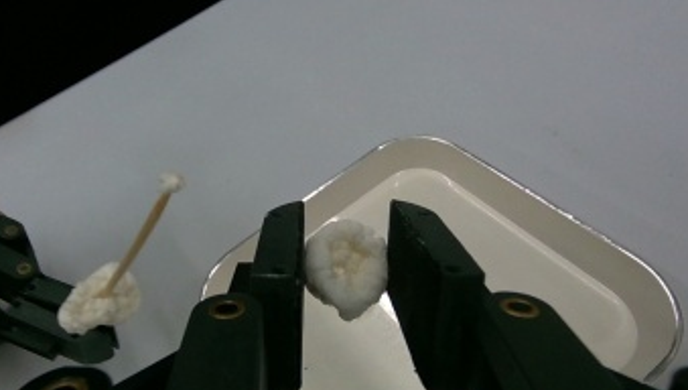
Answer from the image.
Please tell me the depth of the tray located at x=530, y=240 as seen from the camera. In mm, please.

201 mm.

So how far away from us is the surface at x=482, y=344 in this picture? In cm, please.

6.9 cm.

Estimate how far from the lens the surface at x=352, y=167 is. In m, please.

0.235 m.

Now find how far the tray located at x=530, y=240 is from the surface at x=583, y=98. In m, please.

0.101 m.

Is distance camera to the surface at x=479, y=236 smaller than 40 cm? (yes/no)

Yes.

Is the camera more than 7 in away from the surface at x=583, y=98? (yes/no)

Yes.

